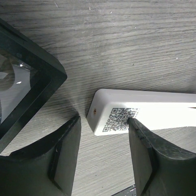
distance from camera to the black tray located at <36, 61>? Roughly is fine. 9 cm
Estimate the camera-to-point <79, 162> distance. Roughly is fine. 19 cm
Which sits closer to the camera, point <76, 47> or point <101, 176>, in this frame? point <76, 47>
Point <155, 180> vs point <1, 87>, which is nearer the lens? point <155, 180>
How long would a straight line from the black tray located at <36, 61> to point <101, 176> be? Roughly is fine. 20 cm
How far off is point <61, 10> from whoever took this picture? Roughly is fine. 10 cm
